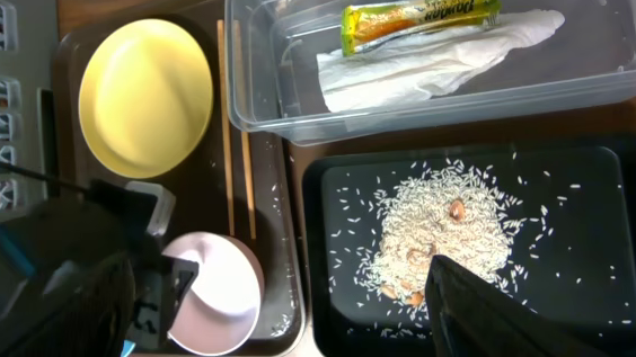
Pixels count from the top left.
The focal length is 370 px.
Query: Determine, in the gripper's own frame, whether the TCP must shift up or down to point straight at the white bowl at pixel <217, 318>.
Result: down
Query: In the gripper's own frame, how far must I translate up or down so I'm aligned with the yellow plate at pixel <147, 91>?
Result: down 45 mm
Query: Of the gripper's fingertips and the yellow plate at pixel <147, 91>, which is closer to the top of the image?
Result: the yellow plate at pixel <147, 91>
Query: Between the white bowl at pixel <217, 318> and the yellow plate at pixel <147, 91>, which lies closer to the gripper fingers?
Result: white bowl
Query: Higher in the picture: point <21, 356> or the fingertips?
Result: the fingertips
